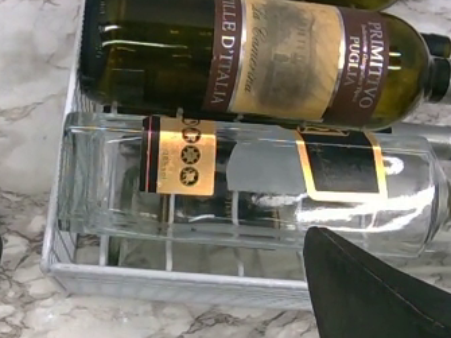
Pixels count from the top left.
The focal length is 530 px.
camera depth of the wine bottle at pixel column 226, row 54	28.7cm
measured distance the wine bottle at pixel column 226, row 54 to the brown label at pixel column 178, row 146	6.4cm
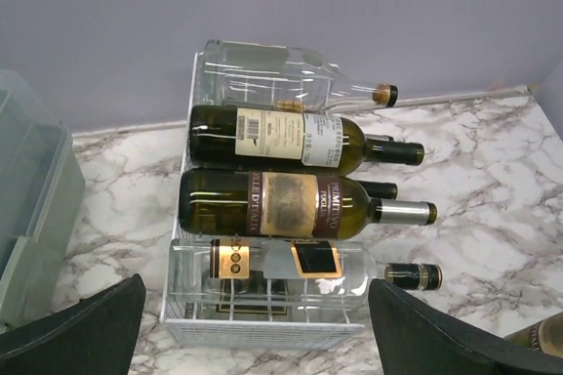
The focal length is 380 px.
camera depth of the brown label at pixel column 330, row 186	41.1cm
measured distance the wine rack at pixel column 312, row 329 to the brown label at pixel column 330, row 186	15.2cm
